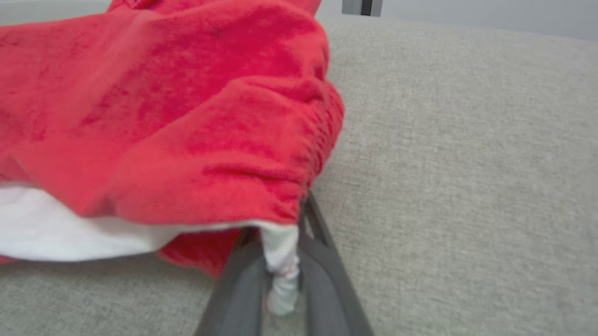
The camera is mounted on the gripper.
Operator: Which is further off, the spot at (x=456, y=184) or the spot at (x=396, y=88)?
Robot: That would be the spot at (x=396, y=88).
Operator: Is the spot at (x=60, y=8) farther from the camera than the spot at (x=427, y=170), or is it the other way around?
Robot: The spot at (x=60, y=8) is farther.
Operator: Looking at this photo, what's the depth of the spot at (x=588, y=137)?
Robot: About 0.169 m from the camera.
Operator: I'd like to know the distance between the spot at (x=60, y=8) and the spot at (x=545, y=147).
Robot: Approximately 0.493 m.
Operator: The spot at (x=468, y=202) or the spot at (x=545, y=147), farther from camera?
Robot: I'd go with the spot at (x=545, y=147).
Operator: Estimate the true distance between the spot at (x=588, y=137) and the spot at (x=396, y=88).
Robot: Around 0.103 m, point to point.
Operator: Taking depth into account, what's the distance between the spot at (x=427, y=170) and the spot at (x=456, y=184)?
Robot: ~0.014 m
